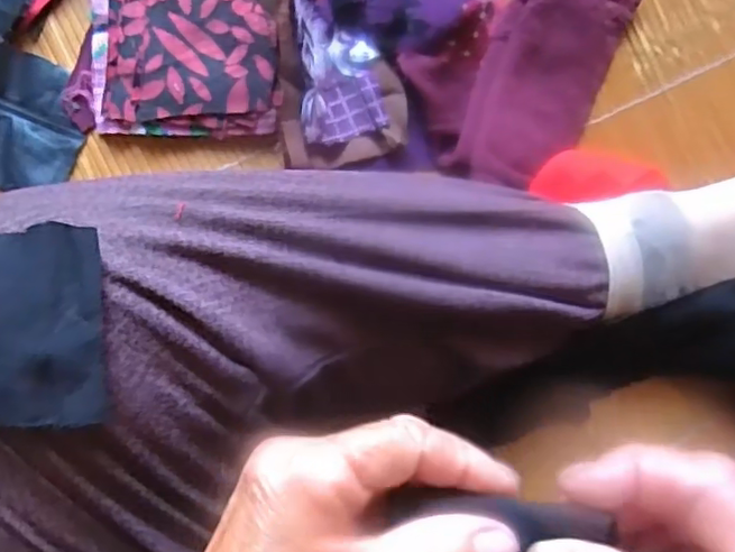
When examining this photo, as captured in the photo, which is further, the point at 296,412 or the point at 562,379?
the point at 562,379

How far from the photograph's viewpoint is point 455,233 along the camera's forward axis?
12.44 inches

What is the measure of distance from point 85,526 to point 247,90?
234 mm

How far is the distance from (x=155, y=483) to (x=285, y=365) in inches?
2.56

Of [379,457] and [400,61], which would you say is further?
[400,61]

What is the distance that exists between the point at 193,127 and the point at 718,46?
32.3 centimetres

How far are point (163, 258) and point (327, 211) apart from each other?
8.0 centimetres

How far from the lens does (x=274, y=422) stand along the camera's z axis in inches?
11.12

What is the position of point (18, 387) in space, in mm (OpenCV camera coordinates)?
(-114, 36, 211)

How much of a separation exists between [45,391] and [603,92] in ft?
1.165

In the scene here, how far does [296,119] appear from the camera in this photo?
363 millimetres

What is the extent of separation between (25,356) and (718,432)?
1.262 ft

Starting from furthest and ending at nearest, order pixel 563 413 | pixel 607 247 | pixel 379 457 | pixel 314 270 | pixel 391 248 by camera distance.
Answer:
pixel 563 413, pixel 607 247, pixel 391 248, pixel 314 270, pixel 379 457

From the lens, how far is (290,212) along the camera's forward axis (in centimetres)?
28.1

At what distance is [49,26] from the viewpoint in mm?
365

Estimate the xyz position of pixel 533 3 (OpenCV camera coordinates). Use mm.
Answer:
(94, -157, 392)

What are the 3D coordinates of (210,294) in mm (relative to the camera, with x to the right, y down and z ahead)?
(-58, 7, 243)

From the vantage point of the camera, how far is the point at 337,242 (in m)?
0.281

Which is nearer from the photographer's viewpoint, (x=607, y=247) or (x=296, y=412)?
(x=296, y=412)

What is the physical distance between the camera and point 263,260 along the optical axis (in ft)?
0.832

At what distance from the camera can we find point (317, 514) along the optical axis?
0.188 metres

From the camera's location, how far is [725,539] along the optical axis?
0.185 m

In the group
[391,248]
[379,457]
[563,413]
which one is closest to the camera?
[379,457]
